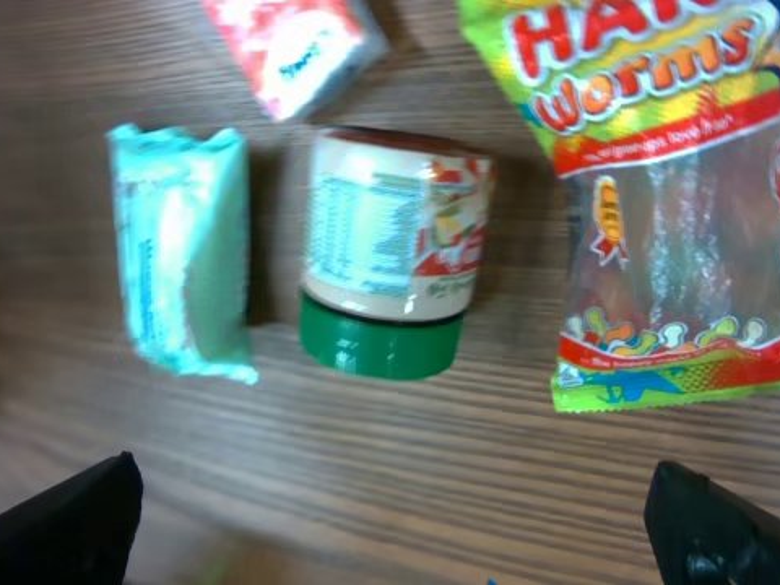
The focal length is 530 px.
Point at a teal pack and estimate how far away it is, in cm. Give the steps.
Location: (179, 176)
Opposite edges: (177, 128), (188, 375)
Size in pixels = sqrt((188 - 177)^2 + (375 - 128)^2) = 247 px
Real size: about 11.7 cm
Distance from the camera = focal length * real size / size in pixels = 530 * 11.7 / 247 = 25.1 cm
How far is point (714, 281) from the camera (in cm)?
16.5
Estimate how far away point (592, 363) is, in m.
0.193
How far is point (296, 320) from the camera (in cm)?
27.2
